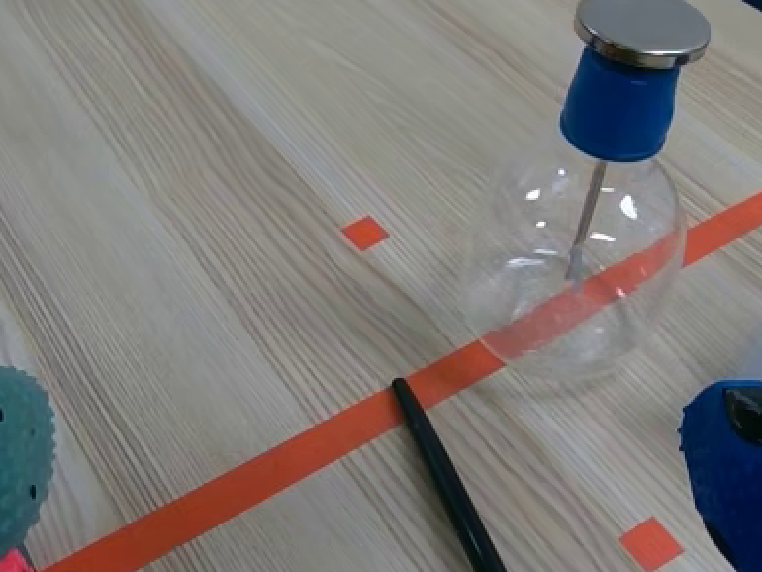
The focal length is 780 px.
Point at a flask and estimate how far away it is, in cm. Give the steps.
Location: (576, 240)
Edge pixels: (519, 368), (687, 4)
Size in pixels = √((687 - 519)² + (368 - 4)²) = 401 px
Actual size ≈ 16.1 cm
Depth = focal length · actual size / size in pixels = 780 · 16.1 / 401 = 31.3 cm
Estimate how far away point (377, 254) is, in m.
0.406
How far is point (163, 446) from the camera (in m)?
0.331
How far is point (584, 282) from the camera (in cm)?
31.1
